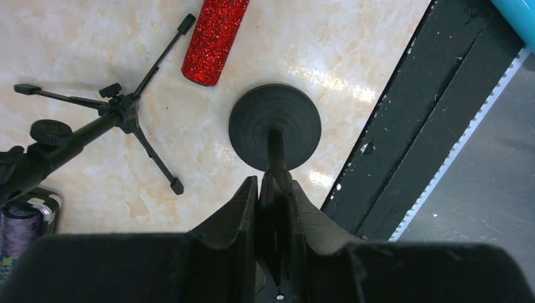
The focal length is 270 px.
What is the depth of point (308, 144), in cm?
32.6
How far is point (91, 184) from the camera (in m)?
0.363
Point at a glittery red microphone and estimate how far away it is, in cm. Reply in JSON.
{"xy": [214, 39], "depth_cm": 26.0}
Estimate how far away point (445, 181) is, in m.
0.368
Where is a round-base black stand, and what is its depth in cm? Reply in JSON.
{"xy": [275, 126], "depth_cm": 31.5}
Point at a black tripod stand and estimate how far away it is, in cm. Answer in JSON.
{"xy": [120, 113], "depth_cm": 27.7}
